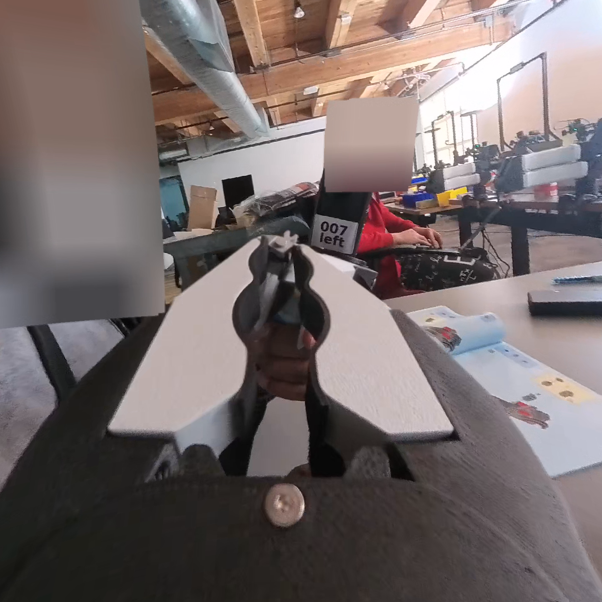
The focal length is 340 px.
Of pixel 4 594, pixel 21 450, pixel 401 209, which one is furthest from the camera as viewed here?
pixel 401 209

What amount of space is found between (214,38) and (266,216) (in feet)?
6.40

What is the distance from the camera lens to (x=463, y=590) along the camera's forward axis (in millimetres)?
47

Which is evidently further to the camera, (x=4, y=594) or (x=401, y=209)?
(x=401, y=209)

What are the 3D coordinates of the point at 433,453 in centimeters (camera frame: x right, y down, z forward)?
(2.4, 2.8, 6.6)

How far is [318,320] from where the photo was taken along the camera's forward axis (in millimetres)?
100

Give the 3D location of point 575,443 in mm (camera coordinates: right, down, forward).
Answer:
(239, 123, 318)

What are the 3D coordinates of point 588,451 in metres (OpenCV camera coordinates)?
(0.242, 0.125, 0.308)

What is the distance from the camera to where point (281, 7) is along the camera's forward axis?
4121 mm

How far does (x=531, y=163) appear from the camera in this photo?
119.0cm

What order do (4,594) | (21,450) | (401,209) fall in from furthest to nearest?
1. (401,209)
2. (21,450)
3. (4,594)

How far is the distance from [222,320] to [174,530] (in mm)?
49

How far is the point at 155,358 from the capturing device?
0.08 metres

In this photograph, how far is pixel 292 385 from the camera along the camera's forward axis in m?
0.26

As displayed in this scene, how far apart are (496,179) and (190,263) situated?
209.8 centimetres

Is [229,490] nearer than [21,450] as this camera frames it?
Yes

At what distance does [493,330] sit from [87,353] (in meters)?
0.48

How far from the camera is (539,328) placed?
0.51 metres

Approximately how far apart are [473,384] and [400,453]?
0.03 meters

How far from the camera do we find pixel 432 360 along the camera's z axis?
8.3cm

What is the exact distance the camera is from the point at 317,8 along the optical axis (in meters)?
4.34

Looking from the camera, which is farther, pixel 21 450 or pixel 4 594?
pixel 21 450

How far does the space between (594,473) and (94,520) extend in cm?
37.1
